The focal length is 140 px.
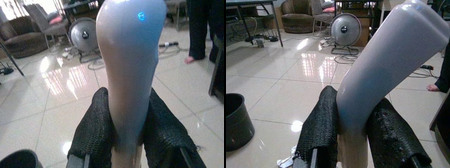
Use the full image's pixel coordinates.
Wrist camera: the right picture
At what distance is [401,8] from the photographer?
0.206 feet

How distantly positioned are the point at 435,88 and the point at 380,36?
53.51 inches

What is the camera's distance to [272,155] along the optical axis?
28.17 inches

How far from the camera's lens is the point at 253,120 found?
912 mm

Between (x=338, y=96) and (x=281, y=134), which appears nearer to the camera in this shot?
(x=338, y=96)

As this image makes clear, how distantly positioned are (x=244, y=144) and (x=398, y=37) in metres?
0.961

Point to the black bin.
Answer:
(236, 121)

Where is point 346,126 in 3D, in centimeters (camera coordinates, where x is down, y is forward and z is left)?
(2.3, 7.6, -0.4)

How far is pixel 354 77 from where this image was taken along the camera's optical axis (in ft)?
0.224

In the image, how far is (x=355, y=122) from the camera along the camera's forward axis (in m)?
0.072

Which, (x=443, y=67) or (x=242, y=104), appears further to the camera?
(x=443, y=67)

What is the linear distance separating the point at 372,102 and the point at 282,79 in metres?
1.374

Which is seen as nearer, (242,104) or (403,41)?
(403,41)

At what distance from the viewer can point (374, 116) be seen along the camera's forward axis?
0.224 feet

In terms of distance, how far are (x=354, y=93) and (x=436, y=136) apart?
3.187 feet

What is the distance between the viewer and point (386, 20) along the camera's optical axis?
67mm

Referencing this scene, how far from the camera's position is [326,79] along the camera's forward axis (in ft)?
4.323

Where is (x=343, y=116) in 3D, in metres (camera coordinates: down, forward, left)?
(0.017, 0.074, -0.003)
